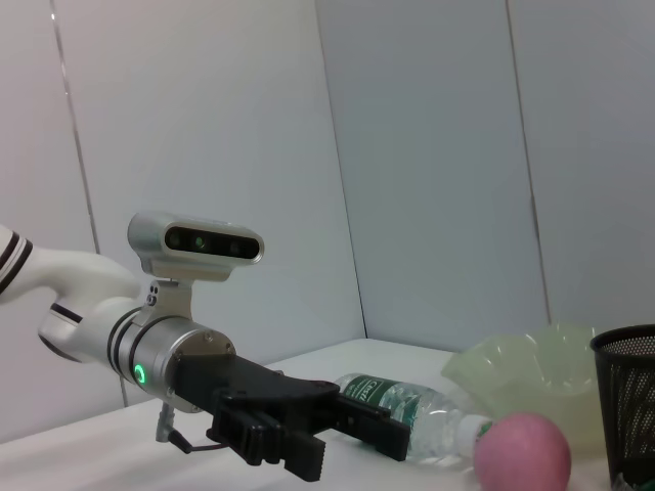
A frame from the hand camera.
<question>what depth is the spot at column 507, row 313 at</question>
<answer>30.6 inches.</answer>
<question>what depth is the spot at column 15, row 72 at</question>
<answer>32.1 inches.</answer>
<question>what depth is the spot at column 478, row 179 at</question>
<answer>30.9 inches.</answer>
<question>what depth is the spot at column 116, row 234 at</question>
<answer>34.4 inches.</answer>
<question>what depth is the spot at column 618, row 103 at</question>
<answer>24.0 inches.</answer>
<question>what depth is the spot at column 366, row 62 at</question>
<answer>37.1 inches.</answer>
